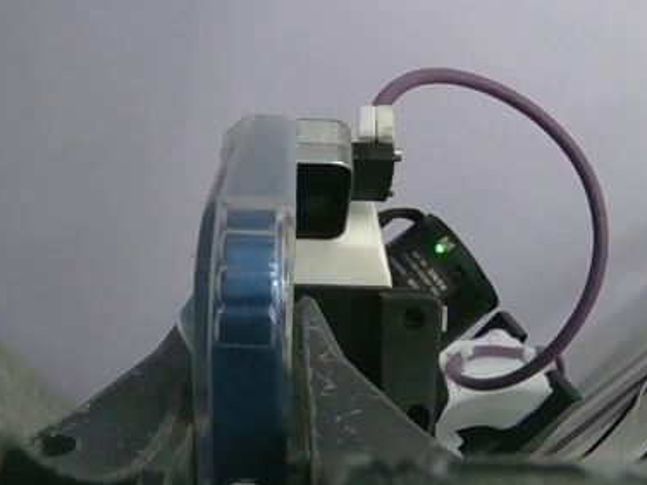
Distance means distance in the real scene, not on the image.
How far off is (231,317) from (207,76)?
0.70 m

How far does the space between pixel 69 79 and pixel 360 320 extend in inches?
23.18

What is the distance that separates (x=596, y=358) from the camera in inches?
35.61

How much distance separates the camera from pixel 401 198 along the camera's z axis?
0.82m

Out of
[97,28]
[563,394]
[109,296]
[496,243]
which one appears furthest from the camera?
[496,243]

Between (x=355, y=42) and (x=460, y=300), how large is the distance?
488mm

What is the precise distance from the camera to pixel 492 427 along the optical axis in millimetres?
567

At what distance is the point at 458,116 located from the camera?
80.6cm

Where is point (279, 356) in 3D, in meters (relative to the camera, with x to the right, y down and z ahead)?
(-0.005, 0.013, 0.085)

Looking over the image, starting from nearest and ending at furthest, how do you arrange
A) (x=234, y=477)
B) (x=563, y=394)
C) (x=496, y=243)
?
1. (x=234, y=477)
2. (x=563, y=394)
3. (x=496, y=243)

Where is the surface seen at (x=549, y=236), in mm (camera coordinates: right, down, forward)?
(256, -7, 855)

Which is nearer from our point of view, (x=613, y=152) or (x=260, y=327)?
(x=260, y=327)

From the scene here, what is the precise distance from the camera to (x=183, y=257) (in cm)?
79.7

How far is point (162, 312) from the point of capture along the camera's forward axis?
80.8 centimetres

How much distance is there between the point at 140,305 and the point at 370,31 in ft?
1.25

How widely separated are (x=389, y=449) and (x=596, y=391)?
32.26 inches

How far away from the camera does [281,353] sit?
3.34 inches

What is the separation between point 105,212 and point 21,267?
0.11m

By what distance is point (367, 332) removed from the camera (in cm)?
25.8

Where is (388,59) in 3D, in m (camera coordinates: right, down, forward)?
(0.067, -0.193, 0.780)

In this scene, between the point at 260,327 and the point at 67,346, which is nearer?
the point at 260,327

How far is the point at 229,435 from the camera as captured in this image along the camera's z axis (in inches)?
3.30

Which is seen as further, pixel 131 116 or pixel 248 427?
pixel 131 116
